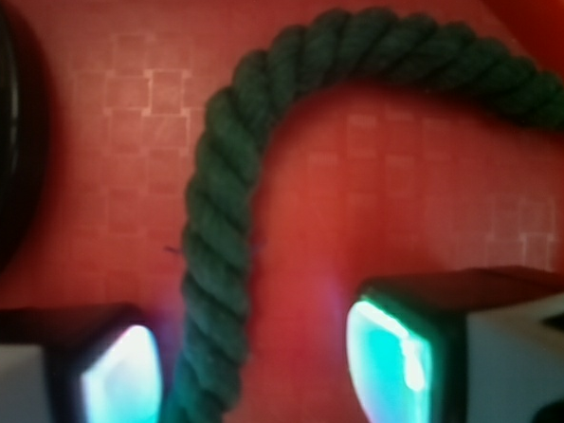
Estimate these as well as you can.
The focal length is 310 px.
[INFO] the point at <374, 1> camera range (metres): 0.070
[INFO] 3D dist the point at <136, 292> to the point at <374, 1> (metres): 0.083
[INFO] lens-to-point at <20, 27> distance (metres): 0.062
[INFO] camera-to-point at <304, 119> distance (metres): 0.067
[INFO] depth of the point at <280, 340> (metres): 0.065
